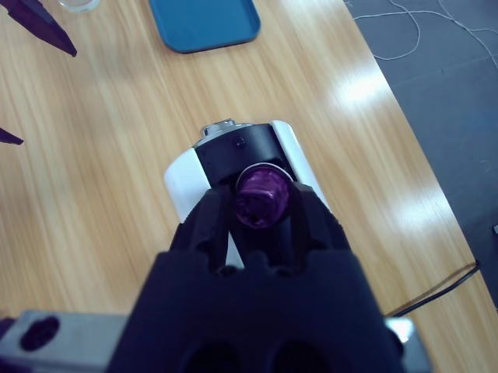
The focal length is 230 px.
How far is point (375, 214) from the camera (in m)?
0.380
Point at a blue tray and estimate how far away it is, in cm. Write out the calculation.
Location: (191, 25)
Edges: (157, 26), (260, 26)
Size in the image = 260 - 157 = 103 px
Real size ≈ 16.8 cm
Depth = focal length · real size / size in the image = 230 · 16.8 / 103 = 37.5 cm
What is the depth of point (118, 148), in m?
0.330
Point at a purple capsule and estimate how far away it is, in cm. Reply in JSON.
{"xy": [261, 198], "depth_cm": 11.0}
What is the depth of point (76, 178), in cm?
31.5
